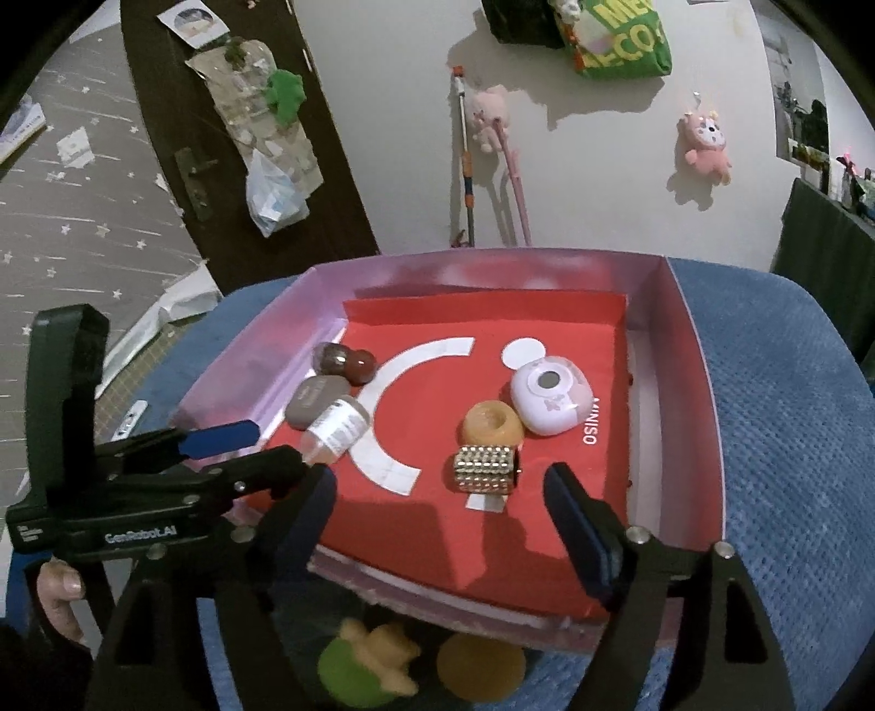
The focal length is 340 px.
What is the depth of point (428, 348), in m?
0.276
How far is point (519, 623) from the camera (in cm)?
11.8
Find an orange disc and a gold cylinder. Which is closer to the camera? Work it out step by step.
Orange disc: at (482, 664), depth: about 9.7 cm
Gold cylinder: at (484, 467), depth: about 16.0 cm
Depths: 9.7 < 16.0
Closer to the camera: orange disc
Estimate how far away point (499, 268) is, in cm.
24.1
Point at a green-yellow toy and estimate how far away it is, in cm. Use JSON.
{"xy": [367, 664], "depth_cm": 9.7}
